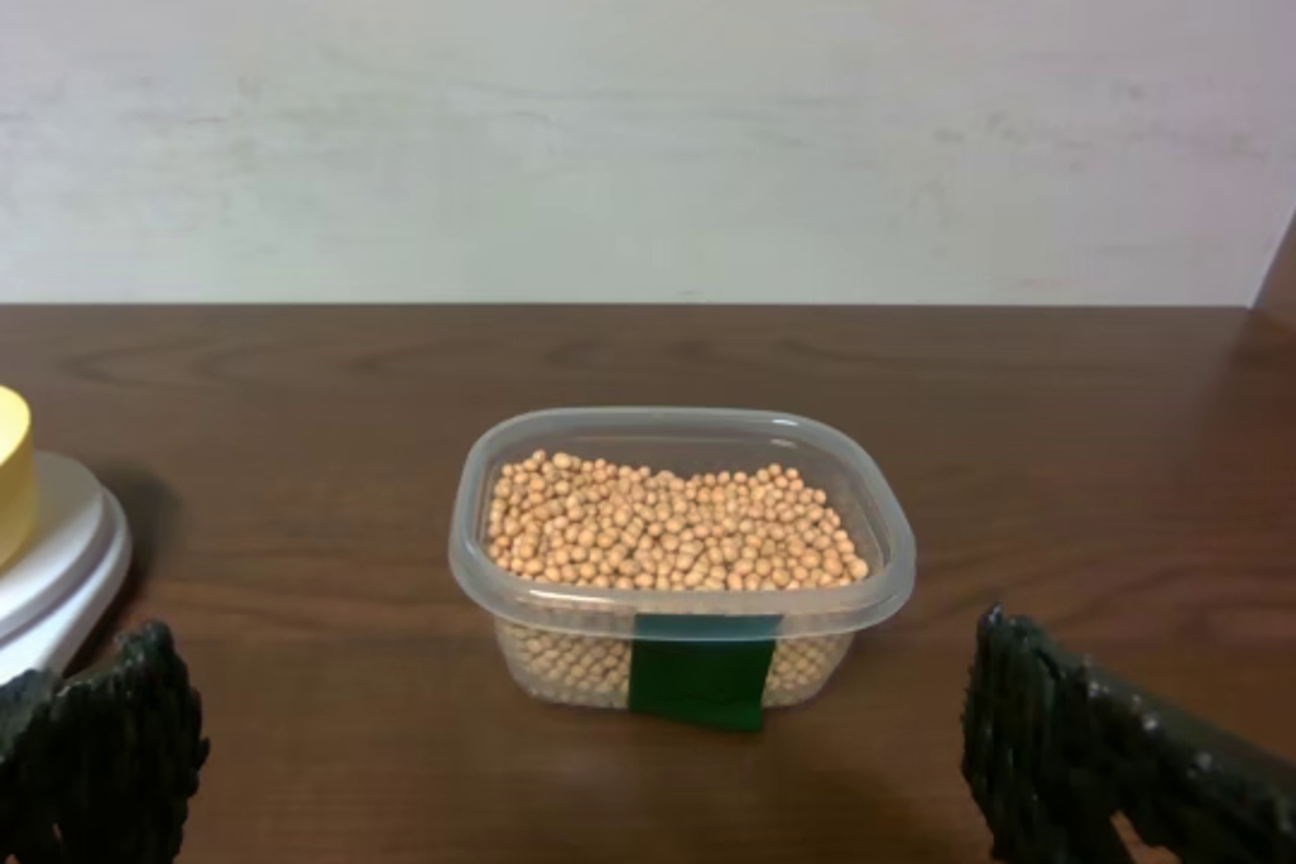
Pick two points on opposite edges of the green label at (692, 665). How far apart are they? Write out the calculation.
True size ~ 4.6 cm
Edge pixels: (632, 657), (767, 675)
Size in the image = sqrt((767 - 632)**2 + (675 - 657)**2) = 136 px
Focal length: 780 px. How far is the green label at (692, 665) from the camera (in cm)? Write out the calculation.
Distance = focal length * true size / size in the image = 780 * 4.6 / 136 = 26.4 cm
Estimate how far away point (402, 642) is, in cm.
32.0
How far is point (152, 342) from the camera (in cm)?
56.0
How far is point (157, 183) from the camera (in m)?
0.564
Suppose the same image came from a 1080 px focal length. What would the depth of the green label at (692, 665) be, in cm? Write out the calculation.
Distance = focal length * true size / size in the image = 1080 * 4.6 / 136 = 36.5 cm
